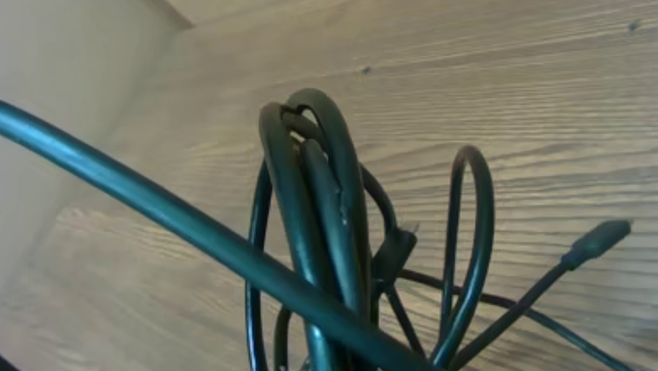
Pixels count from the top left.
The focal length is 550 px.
the point at (49, 46) z distance from camera ... 942 mm.
the point at (425, 329) depth from viewpoint ... 356 mm.
the point at (540, 251) camera range ... 331 mm.
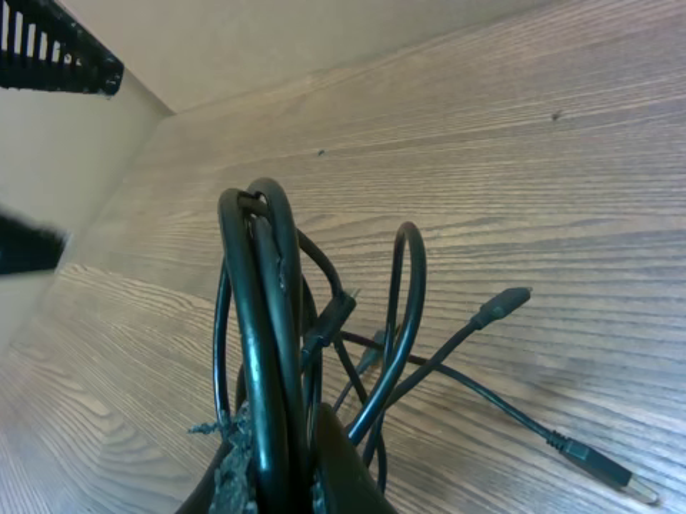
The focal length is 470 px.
the point at (283, 486) z distance from camera ... 64 mm.
the point at (110, 469) depth from viewpoint ... 474 mm.
the point at (26, 176) camera range ... 841 mm.
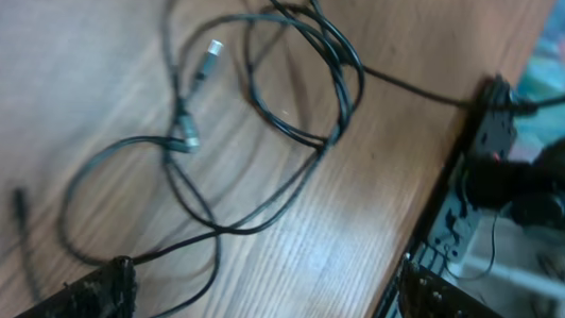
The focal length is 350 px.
the point at (469, 218) z distance from camera ... 434 mm.
the point at (527, 79) depth from viewpoint ... 1054 mm.
the point at (119, 29) camera range ... 292 mm.
